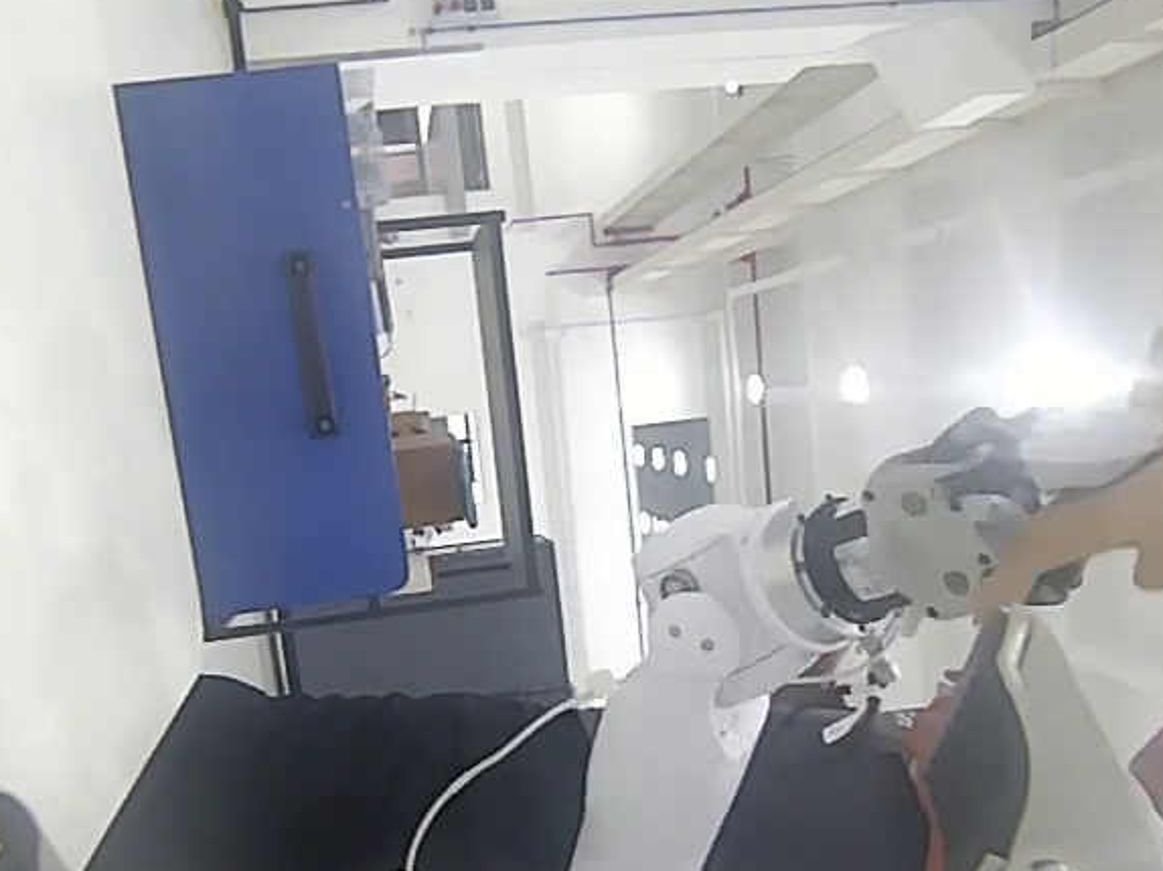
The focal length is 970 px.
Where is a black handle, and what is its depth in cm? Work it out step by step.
Pixel: (296, 260)
Endpoints: (298, 253), (325, 437)
Span in the image = sqrt((325 - 298)^2 + (437 - 253)^2) = 186 px
Physical span ≈ 13.5 cm
Depth = focal length * physical span / span in the image = 970 * 13.5 / 186 = 70.4 cm
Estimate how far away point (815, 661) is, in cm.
50.2
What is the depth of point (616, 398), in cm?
748.6
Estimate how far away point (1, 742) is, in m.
0.33
